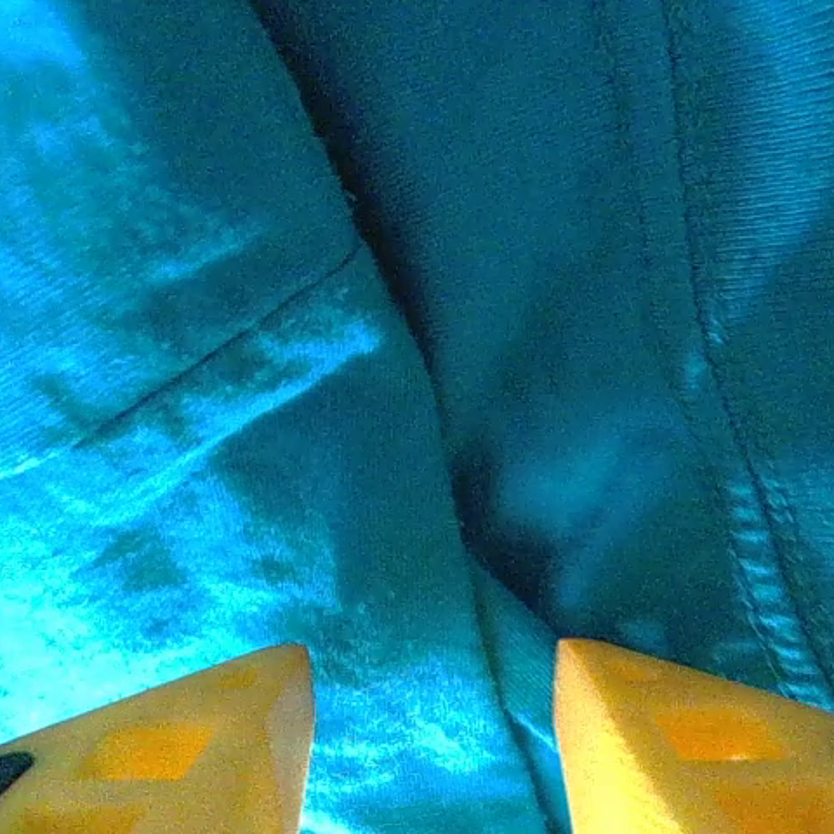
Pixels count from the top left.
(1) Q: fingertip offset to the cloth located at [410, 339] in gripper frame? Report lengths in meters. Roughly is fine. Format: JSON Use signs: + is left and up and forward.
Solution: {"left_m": 0.00, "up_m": 0.04, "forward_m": 0.02}
